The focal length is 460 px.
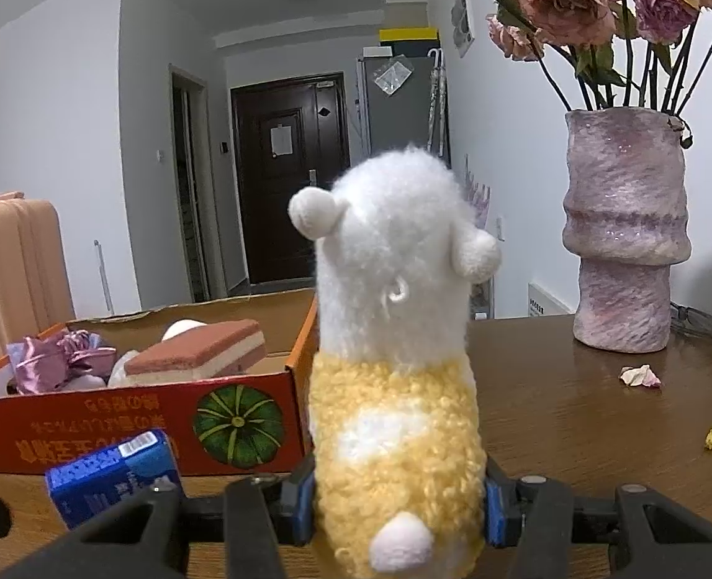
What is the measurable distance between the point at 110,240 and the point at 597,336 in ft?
9.304

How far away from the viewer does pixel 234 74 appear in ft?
14.471

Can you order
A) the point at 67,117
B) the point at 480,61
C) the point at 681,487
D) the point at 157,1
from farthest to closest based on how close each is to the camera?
the point at 157,1
the point at 67,117
the point at 480,61
the point at 681,487

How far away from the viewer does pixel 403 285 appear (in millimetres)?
112

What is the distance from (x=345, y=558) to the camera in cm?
9.3

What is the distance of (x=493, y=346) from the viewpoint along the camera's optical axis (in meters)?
0.457

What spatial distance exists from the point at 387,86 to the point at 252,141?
7.364 ft

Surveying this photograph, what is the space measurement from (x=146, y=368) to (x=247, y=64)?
4.869 meters

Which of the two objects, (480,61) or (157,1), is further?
(157,1)

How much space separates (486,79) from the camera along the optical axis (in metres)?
1.691

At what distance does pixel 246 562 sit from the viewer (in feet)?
0.201

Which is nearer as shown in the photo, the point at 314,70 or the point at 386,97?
the point at 386,97

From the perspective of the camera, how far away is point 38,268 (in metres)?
0.497

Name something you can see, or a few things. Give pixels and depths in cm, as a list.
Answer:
- plush toy [398,398]: 11.3 cm
- orange box [144,409]: 26.3 cm
- sponge [200,361]: 28.3 cm
- vase [625,230]: 36.5 cm

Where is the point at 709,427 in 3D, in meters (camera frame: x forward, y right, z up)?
(0.250, 0.254, -0.092)

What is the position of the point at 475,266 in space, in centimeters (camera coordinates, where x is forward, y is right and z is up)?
(10.9, 2.9, 0.6)

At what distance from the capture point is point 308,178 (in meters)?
4.693

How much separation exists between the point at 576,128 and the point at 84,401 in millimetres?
469
